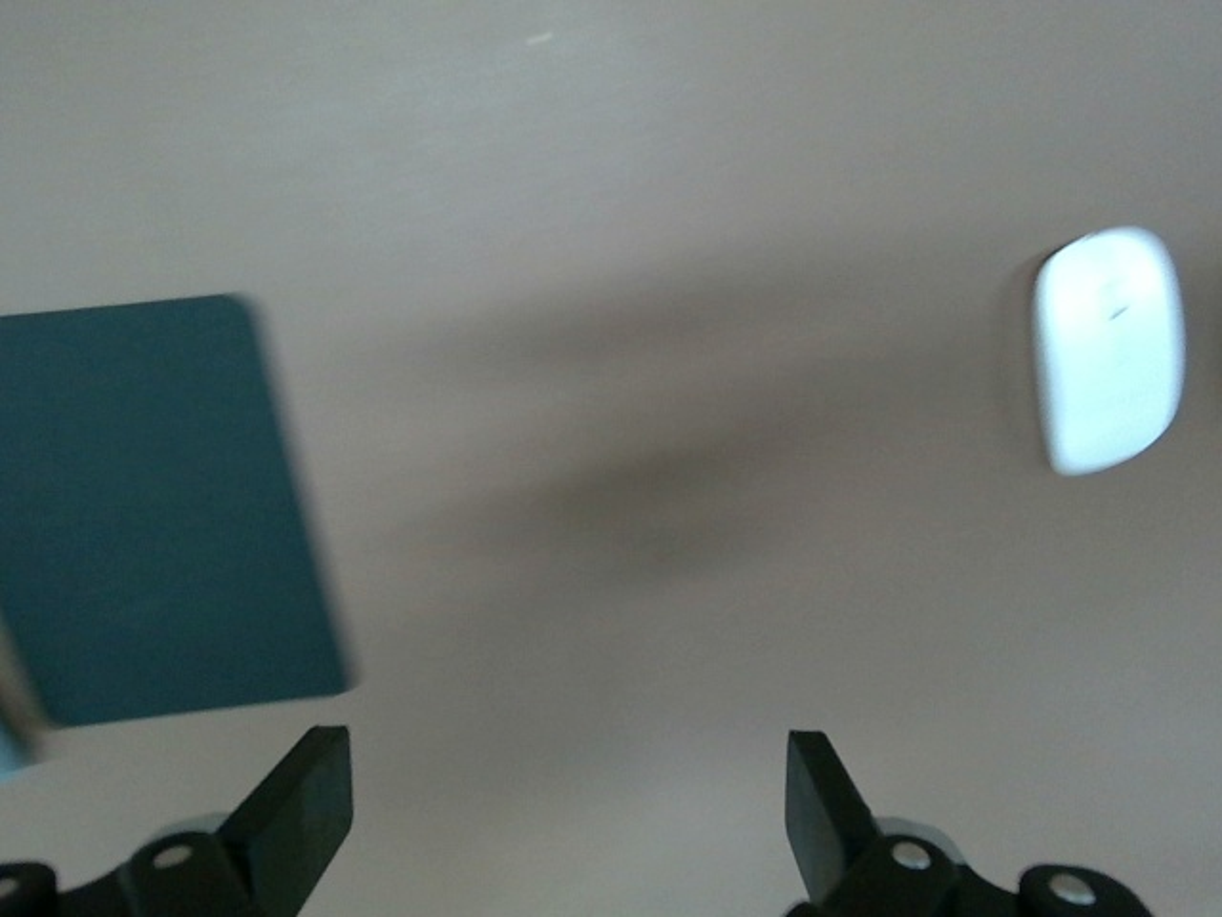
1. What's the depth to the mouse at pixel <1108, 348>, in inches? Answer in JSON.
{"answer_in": 13.1}
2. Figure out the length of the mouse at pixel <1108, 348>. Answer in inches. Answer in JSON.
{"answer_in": 4.4}
